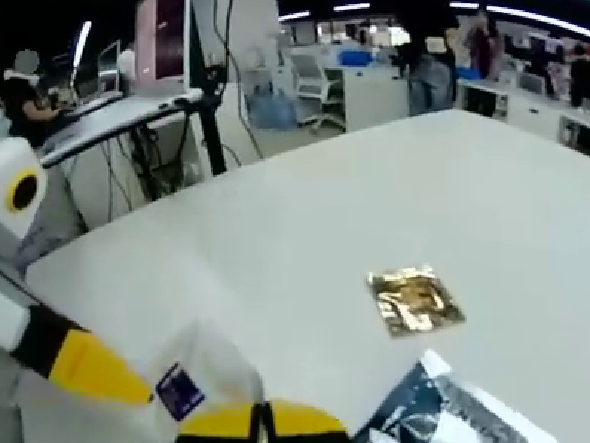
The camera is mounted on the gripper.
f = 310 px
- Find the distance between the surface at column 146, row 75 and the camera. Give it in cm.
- It's roughly 54.7 cm from the lens.
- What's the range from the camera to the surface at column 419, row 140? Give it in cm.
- It's 57.2 cm away.
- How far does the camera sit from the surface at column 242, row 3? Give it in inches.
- It's 141.7 in away.
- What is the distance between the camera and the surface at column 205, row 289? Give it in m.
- Close to 0.250 m.
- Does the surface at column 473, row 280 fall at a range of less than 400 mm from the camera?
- yes
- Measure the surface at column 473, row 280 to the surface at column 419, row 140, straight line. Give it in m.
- Somewhere around 0.409 m.
